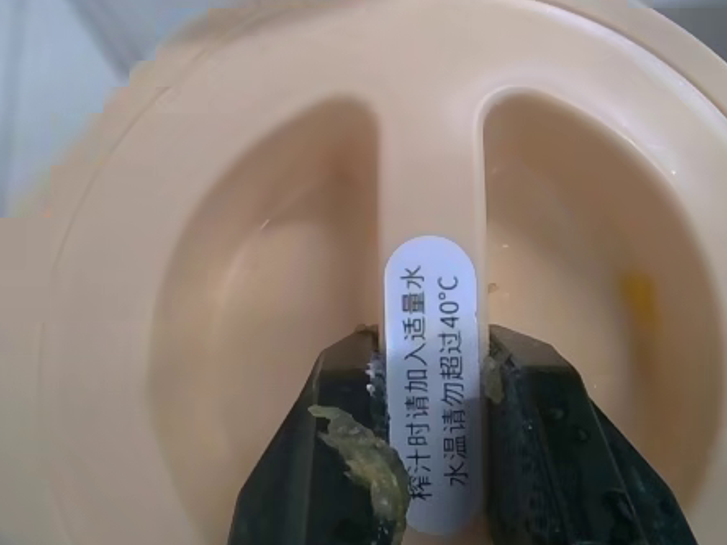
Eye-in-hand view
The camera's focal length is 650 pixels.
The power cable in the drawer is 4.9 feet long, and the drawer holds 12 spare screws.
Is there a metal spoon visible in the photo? no
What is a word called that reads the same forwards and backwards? a palindrome
Say the depth of the yellow lid seen at (626, 396). No need to be exact. The depth is 111 mm.
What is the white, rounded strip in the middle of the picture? a label with Chinese text
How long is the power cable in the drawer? 4.9 feet
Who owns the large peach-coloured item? can't tell from the photo
